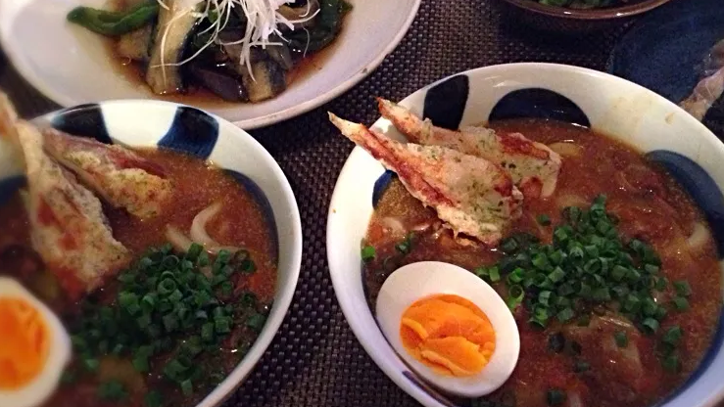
object width the halved boiled egg near 449,327: 4.4 cm
distance from camera to the halved boiled egg near 449,327: 32.3 cm
